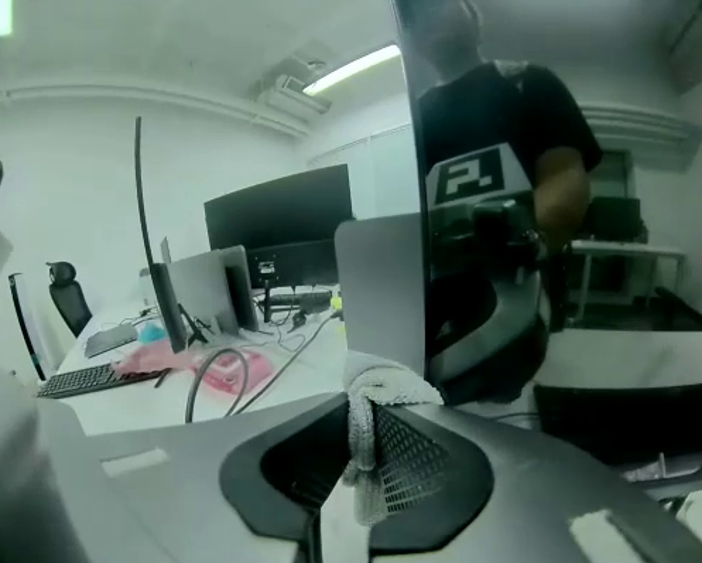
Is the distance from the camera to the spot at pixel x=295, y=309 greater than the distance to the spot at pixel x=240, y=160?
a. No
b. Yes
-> a
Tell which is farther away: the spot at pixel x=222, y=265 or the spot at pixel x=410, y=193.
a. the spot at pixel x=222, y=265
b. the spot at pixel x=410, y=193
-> b
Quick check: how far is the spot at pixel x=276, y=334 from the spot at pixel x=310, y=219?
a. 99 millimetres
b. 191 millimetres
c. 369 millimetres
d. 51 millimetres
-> c
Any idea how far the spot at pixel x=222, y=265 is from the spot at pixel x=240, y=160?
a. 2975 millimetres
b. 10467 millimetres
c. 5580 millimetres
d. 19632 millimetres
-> a
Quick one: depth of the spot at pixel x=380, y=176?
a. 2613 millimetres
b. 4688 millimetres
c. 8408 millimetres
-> a
